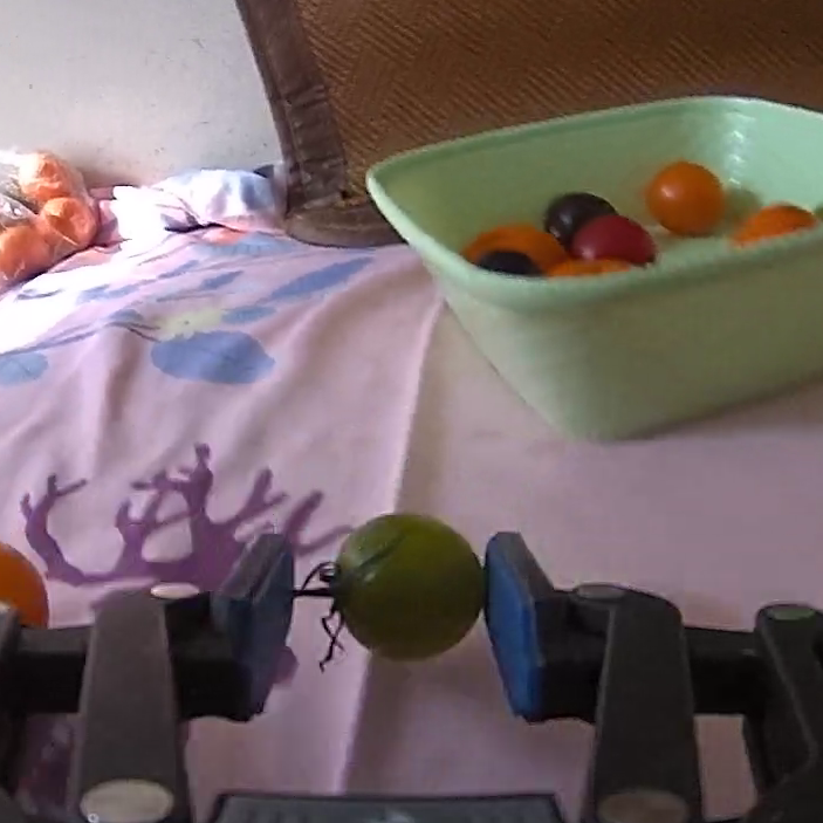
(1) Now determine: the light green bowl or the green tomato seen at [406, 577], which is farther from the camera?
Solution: the light green bowl
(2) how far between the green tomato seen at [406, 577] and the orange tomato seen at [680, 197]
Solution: 24.0 cm
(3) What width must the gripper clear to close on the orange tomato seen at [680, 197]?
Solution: 3.2 cm
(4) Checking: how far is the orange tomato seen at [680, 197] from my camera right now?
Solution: 32.3 cm
